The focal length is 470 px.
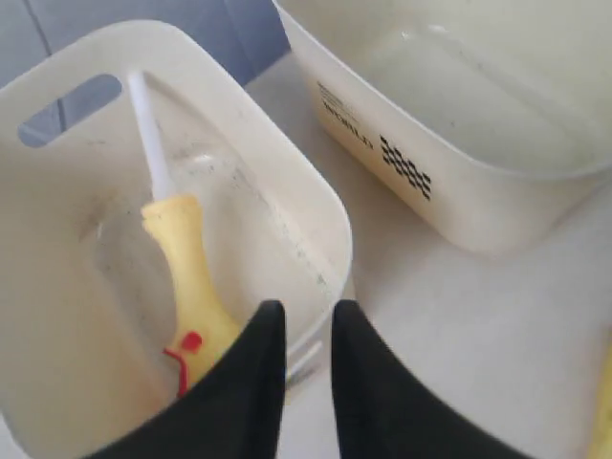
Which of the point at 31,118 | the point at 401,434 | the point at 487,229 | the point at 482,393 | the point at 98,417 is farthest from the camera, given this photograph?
the point at 31,118

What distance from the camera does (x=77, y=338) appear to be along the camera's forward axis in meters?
0.29

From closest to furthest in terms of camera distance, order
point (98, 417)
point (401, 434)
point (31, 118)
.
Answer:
point (401, 434) → point (98, 417) → point (31, 118)

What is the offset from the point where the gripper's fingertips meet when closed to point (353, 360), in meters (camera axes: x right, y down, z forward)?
(0.007, -0.004, -0.033)

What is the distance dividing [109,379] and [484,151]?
1.026 ft

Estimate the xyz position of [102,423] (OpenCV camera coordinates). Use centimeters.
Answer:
(-10.6, 11.3, 25.0)

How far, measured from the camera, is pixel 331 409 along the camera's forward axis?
31.2 cm

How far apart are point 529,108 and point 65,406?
0.38m

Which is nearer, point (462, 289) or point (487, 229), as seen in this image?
point (487, 229)

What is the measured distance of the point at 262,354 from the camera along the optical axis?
8.8 centimetres

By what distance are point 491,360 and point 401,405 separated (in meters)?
0.27

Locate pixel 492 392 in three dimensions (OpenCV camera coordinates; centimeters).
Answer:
(11.9, 11.6, 29.9)

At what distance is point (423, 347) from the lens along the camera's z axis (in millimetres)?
318

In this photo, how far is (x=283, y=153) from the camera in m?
0.26

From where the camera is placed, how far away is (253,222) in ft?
1.25

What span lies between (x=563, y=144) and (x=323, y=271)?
0.21 meters

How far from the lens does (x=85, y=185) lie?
0.37 m

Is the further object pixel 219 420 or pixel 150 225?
pixel 150 225

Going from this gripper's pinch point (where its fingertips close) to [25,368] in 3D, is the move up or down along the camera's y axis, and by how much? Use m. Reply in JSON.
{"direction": "down", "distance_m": 0.046}

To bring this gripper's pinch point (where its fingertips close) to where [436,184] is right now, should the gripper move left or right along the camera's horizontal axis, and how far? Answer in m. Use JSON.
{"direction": "right", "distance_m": 0.075}

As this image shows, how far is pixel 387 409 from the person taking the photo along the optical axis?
71 mm

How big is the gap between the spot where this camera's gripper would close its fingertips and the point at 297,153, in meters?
0.13

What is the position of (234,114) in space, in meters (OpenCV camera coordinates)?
(-0.044, -0.059, 0.296)

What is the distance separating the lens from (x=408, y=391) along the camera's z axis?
0.08 metres

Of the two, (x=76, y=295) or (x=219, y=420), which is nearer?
(x=219, y=420)

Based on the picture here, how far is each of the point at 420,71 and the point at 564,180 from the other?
244 millimetres

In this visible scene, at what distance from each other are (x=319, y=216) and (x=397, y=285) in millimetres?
130
